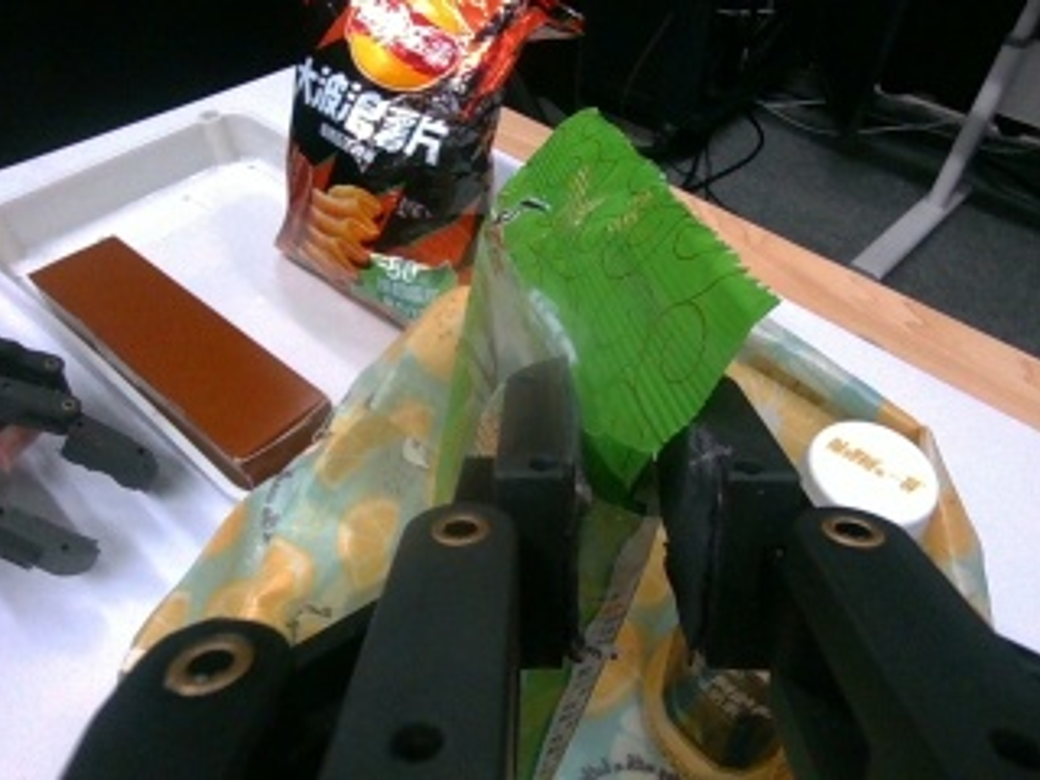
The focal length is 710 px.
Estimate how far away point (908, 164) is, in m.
1.776
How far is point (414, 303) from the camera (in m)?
0.375
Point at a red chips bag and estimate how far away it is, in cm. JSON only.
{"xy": [394, 131], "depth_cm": 34.5}
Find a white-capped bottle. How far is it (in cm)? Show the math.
Position in the image: (875, 472)
Edges: (806, 450), (938, 494)
Size in the image = √((938 − 806)² + (494 − 450)²) = 139 px
Actual size ≈ 2.9 cm
Distance = focal length × actual size ÷ size in the image = 710 × 2.9 ÷ 139 = 14.8 cm
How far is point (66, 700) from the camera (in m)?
0.278
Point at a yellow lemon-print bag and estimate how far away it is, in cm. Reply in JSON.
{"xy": [329, 502], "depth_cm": 22.0}
